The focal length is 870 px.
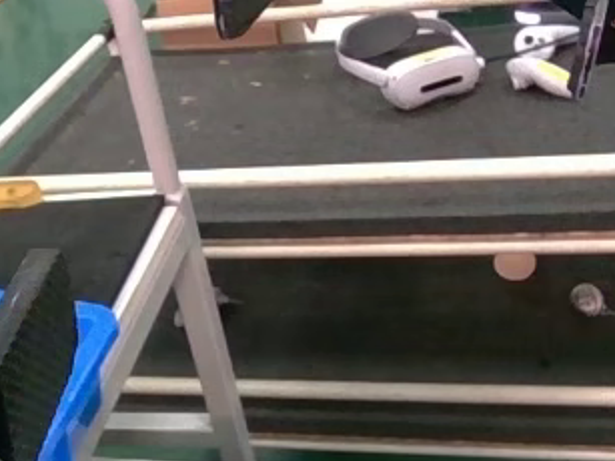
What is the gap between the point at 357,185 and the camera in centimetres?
114.9

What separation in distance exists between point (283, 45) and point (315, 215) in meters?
0.642

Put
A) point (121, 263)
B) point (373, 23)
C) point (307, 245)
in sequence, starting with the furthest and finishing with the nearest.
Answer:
point (373, 23), point (307, 245), point (121, 263)

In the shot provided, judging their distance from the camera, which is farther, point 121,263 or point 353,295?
point 353,295

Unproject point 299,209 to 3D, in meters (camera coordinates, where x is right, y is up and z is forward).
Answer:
(-0.011, 0.027, 1.138)

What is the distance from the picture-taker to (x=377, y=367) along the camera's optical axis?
1381mm

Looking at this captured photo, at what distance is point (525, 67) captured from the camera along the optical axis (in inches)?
55.47

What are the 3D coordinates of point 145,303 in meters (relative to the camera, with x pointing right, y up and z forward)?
(-0.131, -0.059, 0.705)

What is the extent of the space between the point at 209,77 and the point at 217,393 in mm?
767

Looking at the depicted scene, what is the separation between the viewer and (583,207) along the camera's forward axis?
1.069 m

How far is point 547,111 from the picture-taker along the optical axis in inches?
53.64

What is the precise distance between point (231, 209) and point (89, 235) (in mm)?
406

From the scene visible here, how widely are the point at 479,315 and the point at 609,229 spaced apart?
435 mm

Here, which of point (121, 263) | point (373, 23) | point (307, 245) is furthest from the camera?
point (373, 23)

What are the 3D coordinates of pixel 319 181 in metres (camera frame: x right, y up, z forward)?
(0.015, 0.062, 1.102)

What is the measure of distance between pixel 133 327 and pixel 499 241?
0.554 m

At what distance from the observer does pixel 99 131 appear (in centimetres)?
148.6

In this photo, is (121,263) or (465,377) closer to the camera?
(121,263)

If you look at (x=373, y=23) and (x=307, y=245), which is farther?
(x=373, y=23)

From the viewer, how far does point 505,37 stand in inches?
63.40

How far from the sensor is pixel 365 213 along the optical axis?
110.9 cm

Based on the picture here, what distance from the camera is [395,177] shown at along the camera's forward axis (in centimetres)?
108.8

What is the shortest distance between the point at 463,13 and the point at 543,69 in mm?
394
